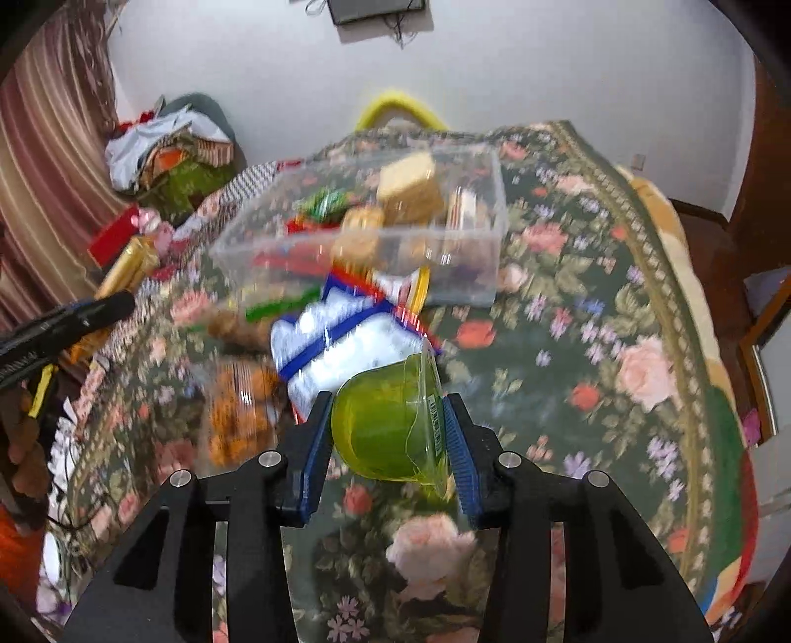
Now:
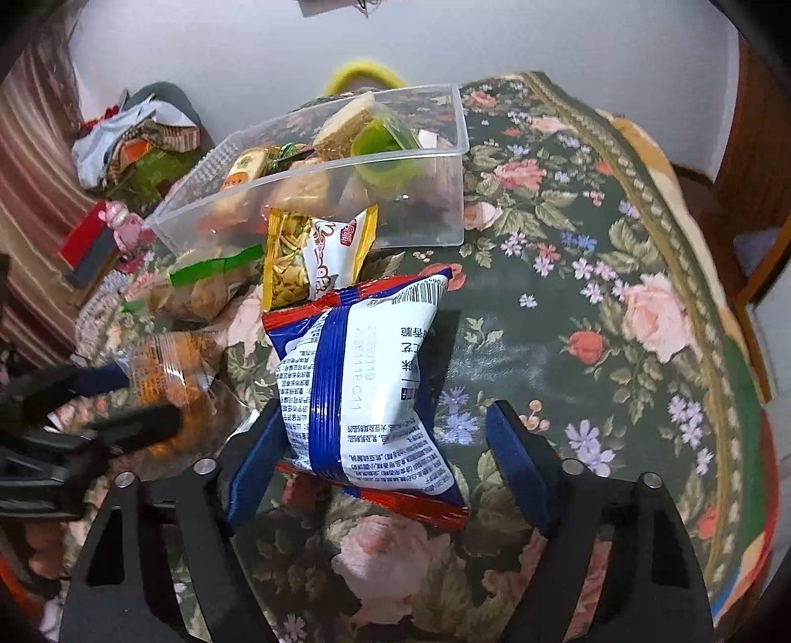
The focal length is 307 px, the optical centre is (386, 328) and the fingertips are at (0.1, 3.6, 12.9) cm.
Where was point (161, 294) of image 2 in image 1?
[225, 323]
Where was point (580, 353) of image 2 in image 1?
[579, 403]
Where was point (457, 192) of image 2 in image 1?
[494, 261]
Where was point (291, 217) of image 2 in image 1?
[353, 270]
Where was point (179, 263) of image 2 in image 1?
[247, 300]
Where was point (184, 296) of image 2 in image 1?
[250, 329]
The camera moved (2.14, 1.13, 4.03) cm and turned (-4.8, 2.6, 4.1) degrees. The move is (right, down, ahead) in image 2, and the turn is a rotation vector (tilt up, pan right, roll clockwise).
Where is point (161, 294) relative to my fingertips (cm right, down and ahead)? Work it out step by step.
Same point in image 1: (225, 323)
Lens distortion: too large to triangulate
Depth ~ 17.6 cm
Right of the camera ~ -16.2 cm
Down from the camera ~ -2.4 cm
From the fingertips = (right, down, depth) - fingertips = (-16.2, -2.4, 17.6) - (0.1, 3.6, 12.9) = (-16.3, -6.0, 4.7) cm
Between the fingers? no
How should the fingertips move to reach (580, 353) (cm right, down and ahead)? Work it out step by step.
Same point in image 1: (579, 403)
Lens distortion: too large to triangulate
Depth ~ 12.6 cm
Right of the camera ~ 9.3 cm
Down from the camera ~ 1.2 cm
From the fingertips = (right, down, depth) - fingertips = (9.3, 1.2, 12.6) - (0.1, 3.6, 12.9) = (9.2, -2.4, -0.3) cm
Between the fingers? no
